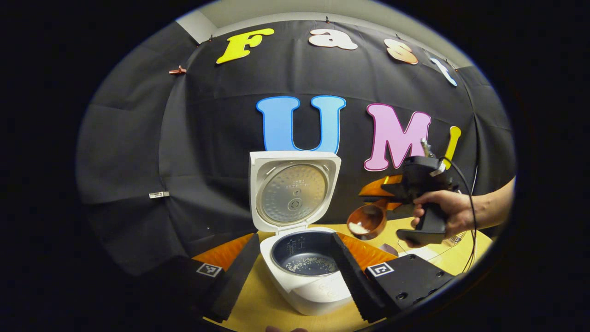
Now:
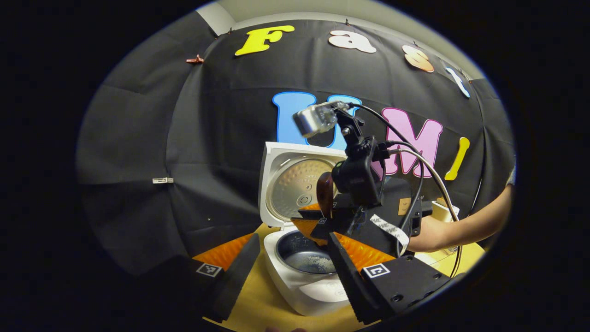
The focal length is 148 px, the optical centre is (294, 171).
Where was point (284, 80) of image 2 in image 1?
[267, 85]
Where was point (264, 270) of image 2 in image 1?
[262, 274]
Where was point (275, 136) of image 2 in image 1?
[262, 143]
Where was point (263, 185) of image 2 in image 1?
[252, 194]
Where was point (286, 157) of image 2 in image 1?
[271, 166]
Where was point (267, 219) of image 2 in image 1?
[260, 226]
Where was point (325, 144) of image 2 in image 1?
[311, 146]
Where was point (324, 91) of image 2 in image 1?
[307, 93]
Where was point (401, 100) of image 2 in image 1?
[385, 95]
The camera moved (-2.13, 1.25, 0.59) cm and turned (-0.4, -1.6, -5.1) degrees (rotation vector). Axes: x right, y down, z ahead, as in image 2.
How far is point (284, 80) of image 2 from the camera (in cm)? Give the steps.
In image 1: (267, 85)
Lens distortion: too large to triangulate
Depth by eye ≈ 47.2 cm
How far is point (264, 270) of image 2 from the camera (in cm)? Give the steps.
In image 1: (262, 274)
Lens distortion: too large to triangulate
Depth by eye ≈ 34.4 cm
